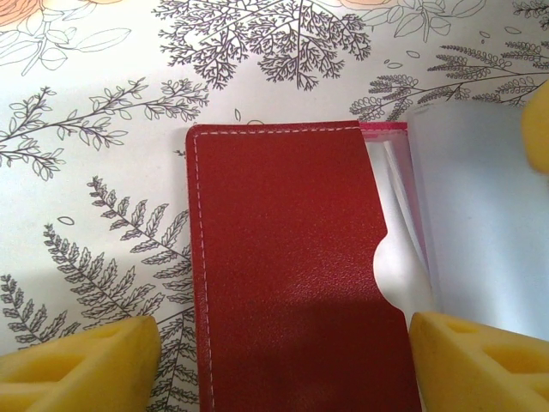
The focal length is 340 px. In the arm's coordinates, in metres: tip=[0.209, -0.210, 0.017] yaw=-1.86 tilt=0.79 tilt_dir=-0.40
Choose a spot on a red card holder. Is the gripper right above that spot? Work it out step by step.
Red card holder: pixel (283, 284)
Where the gripper would land: (283, 328)
Error right in the image ≈ -0.001 m
Error up in the image ≈ 0.012 m
Image right, in the arm's axes = (cos(yaw), sin(yaw)) = (cos(-1.86), sin(-1.86)) = (-0.285, -0.958)
Image up, in the arm's axes = (-sin(yaw), cos(yaw)) = (0.958, -0.285)
Move = error right × image right + error up × image up = -0.001 × (-0.285, -0.958) + 0.012 × (0.958, -0.285) = (0.012, -0.002) m
Target = tip + move = (0.209, -0.210) + (0.012, -0.002) = (0.221, -0.212) m
Length of the move = √(0.012² + (-0.002)²) = 0.012 m
Lined up (within 0.02 m)? 0.012 < 0.02, so yes
